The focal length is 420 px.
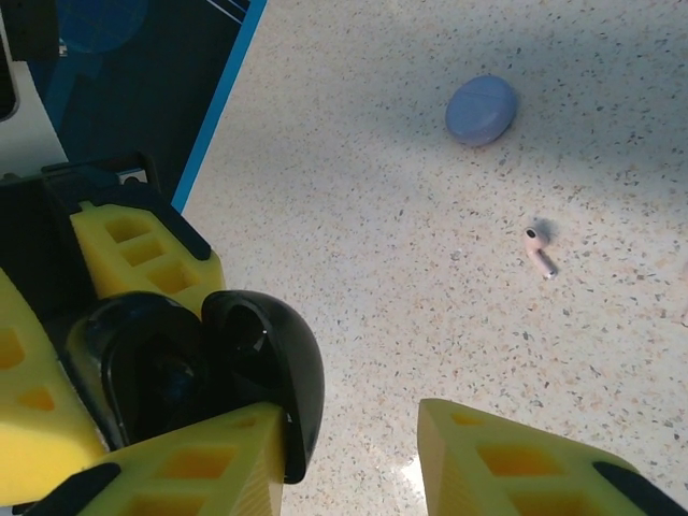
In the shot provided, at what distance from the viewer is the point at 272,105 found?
0.515 m

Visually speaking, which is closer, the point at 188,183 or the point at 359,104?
the point at 359,104

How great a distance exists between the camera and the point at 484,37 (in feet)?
1.052

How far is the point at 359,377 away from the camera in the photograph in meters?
0.328

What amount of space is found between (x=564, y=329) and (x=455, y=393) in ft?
0.260

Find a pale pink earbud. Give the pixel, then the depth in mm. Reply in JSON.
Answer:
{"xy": [536, 249], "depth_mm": 251}

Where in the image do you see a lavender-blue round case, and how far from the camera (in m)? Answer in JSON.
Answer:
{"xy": [482, 109], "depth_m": 0.283}

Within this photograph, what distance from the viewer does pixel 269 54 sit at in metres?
0.553

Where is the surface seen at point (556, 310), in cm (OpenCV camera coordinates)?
(12.2, 2.8, 24.2)

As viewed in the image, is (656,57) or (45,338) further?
(656,57)

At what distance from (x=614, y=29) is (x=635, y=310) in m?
0.172

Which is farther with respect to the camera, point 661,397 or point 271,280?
point 271,280

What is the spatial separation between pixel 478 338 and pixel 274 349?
0.218 meters

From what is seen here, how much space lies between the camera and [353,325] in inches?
13.56

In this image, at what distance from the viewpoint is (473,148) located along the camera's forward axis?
1.002 feet

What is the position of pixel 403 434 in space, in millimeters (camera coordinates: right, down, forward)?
(40, 119, 290)

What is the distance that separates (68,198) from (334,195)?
29.1 cm

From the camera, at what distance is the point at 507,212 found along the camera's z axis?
0.905 feet

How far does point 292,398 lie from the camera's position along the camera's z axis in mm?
79
